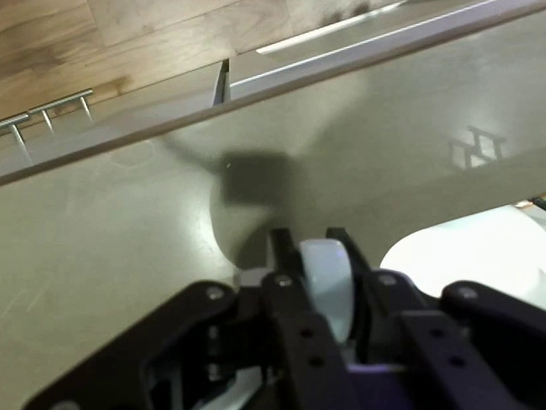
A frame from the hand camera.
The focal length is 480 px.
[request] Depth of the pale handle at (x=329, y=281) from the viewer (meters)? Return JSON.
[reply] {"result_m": 0.140}
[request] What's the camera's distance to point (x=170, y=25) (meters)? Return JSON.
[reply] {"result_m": 1.072}
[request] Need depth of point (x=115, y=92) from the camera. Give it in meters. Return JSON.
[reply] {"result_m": 1.104}
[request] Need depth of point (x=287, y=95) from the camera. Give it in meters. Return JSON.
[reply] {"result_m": 0.245}
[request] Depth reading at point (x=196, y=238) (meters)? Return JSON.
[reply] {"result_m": 0.265}
